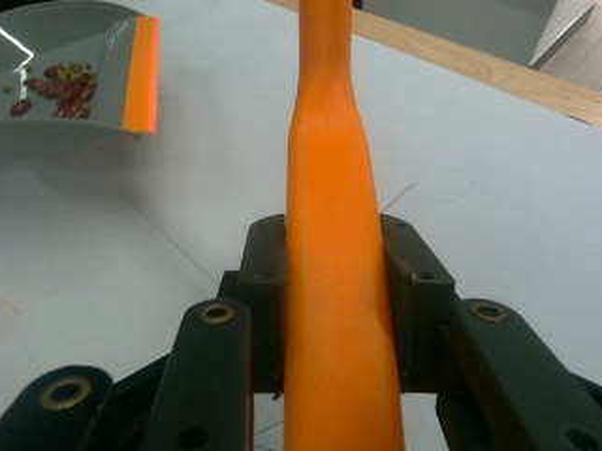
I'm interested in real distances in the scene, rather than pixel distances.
pixel <236, 198>–pixel <554, 218> distance:
20.3 centimeters
point-to-point distance pixel <493, 147>–pixel <448, 239>:
10.4 centimeters
pixel <493, 147> depth (from camera):
30.7 centimeters
further back: pixel <236, 198> or pixel <397, 262>:
Pixel <236, 198>
camera depth of pixel <554, 218>:
26.1 centimeters
camera-nearest of pixel <211, 337> and pixel <66, 224>:
Pixel <211, 337>
